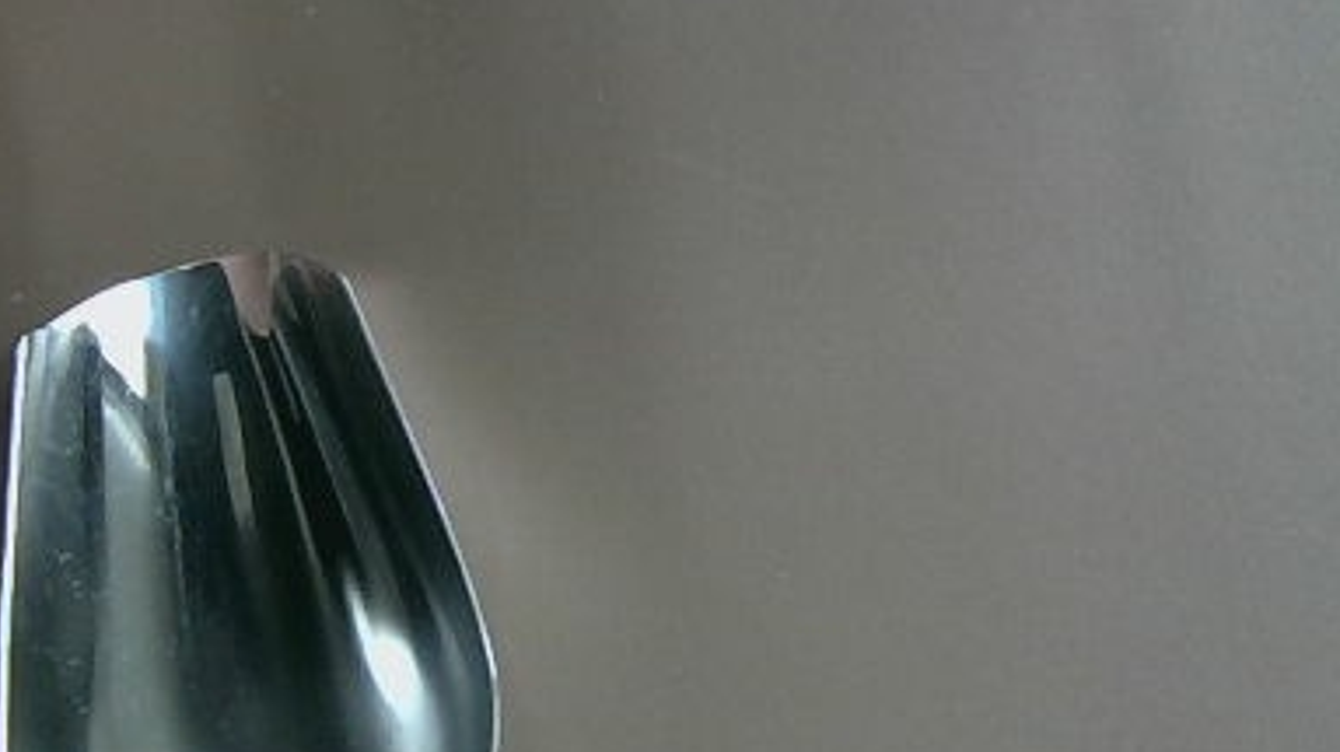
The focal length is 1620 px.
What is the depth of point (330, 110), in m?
0.35
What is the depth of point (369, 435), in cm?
33.7
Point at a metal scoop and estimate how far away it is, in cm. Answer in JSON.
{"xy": [243, 641], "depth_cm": 33.4}
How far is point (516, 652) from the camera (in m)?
0.35
